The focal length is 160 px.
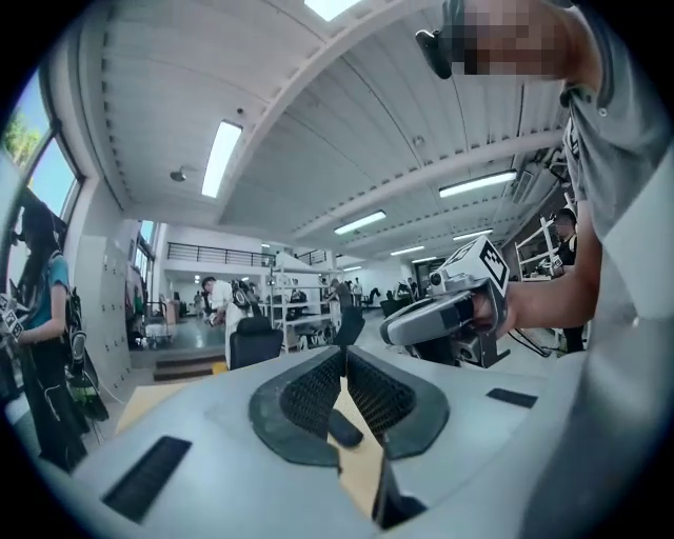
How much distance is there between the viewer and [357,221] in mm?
2441

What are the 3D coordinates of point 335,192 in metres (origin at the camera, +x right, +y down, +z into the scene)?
(-0.048, -0.940, 1.833)

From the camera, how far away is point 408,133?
4.297ft

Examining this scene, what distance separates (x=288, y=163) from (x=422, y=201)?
2188mm

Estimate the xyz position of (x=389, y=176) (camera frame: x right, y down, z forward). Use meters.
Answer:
(0.634, -1.184, 1.819)

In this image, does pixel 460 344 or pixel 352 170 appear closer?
pixel 460 344

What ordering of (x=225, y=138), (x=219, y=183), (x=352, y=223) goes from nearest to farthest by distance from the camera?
(x=225, y=138)
(x=219, y=183)
(x=352, y=223)

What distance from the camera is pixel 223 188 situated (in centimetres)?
129.9

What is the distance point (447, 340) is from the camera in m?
0.169

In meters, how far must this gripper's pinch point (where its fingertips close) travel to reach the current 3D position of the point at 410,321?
0.071

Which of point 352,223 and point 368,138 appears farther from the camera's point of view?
point 352,223

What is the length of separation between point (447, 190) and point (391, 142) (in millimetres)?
1124

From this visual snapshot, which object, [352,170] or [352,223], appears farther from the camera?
[352,223]

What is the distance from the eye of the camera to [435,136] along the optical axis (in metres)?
1.365

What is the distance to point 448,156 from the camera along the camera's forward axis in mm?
1634

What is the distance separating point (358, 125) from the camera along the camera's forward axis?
3.843ft

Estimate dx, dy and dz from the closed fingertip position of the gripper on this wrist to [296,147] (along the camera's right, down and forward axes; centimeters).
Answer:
(-40.0, -116.1, 111.4)

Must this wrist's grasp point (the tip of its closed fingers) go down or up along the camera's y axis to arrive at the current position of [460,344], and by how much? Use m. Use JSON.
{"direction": "down", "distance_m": 0.039}

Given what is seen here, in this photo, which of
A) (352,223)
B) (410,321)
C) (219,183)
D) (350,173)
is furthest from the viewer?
(352,223)

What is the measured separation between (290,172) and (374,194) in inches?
45.04

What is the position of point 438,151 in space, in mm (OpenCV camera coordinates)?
(1267, -1509, 1563)

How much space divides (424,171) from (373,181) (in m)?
0.737

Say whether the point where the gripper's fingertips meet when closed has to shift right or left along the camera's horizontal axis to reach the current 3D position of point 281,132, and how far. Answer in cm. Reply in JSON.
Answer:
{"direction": "left", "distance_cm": 49.2}

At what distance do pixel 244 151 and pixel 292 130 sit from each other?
44.9cm

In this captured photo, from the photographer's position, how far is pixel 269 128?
36.45 inches

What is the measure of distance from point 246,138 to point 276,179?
0.507 m

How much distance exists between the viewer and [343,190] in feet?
6.024
